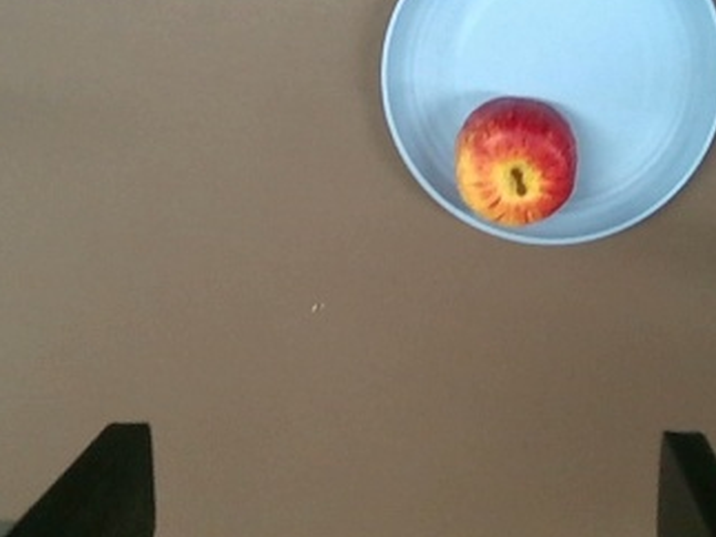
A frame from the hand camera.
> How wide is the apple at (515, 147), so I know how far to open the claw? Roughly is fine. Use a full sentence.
The apple at (515, 147) is approximately 66 mm in width.
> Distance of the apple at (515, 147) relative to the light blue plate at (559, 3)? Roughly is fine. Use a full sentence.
The real-world distance between the light blue plate at (559, 3) and the apple at (515, 147) is approximately 98 mm.
